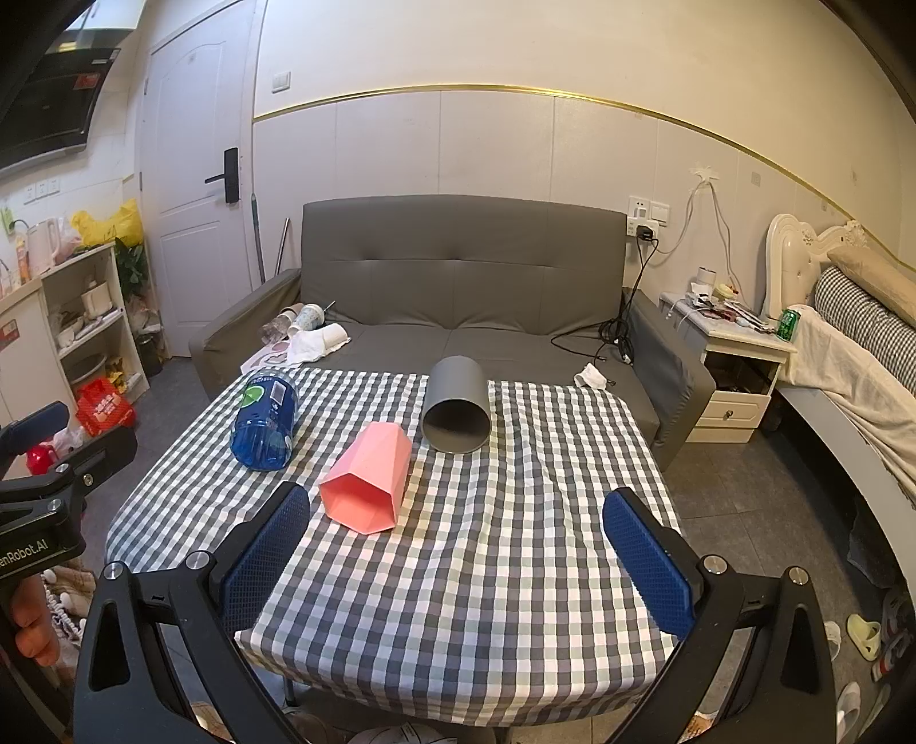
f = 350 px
Width across the grey cup at column 462, row 378, please. Answer in a sentence.
Answer: That'd be about 6.6 cm.
What depth would a depth sensor at the camera report for the pink hexagonal cup at column 360, row 469? Tell me briefly.
Answer: Maybe 26.6 cm.
Depth-wise, which is further back, the grey cup at column 462, row 378 or the nightstand? Tell me briefly.
Answer: The nightstand, I'd say.
how long is the thing, the grey cup at column 462, row 378
Tell me briefly.
Answer: 11.1 cm.
